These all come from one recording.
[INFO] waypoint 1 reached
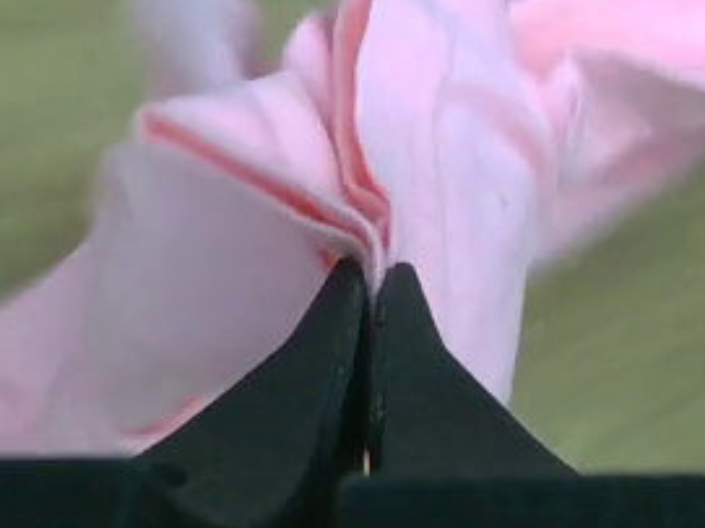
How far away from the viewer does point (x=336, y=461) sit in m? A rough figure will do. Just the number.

0.08

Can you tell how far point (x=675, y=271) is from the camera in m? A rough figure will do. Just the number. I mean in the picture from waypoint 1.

0.55

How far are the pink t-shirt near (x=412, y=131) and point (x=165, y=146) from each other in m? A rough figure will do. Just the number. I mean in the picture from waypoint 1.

0.04

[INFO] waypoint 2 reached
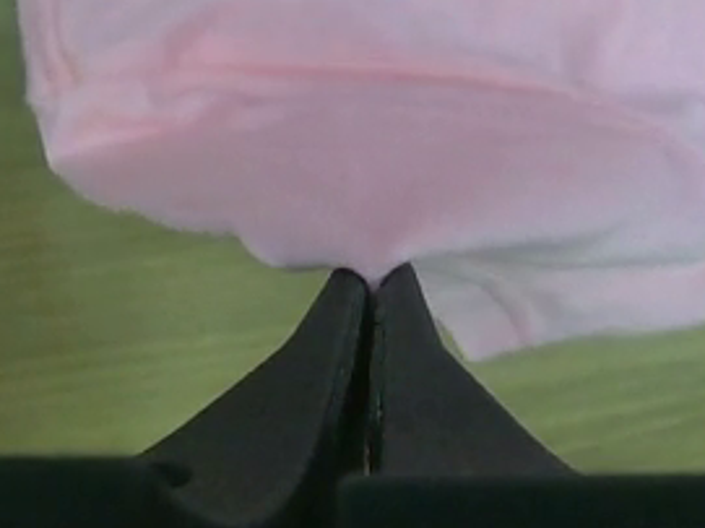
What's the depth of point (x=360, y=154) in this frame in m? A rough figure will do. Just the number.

0.29

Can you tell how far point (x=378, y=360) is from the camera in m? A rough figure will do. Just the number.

0.11

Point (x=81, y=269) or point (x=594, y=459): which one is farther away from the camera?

point (x=594, y=459)

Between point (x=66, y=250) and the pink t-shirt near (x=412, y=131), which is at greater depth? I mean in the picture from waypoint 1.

point (x=66, y=250)

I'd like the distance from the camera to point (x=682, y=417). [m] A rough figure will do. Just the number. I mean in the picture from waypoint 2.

0.34

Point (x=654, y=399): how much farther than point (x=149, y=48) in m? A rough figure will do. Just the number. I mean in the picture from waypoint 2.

0.06

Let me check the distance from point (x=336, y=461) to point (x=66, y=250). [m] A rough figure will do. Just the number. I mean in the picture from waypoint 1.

0.38

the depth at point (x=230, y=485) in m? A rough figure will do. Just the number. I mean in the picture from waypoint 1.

0.07

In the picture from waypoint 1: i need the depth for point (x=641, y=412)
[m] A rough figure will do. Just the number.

0.53

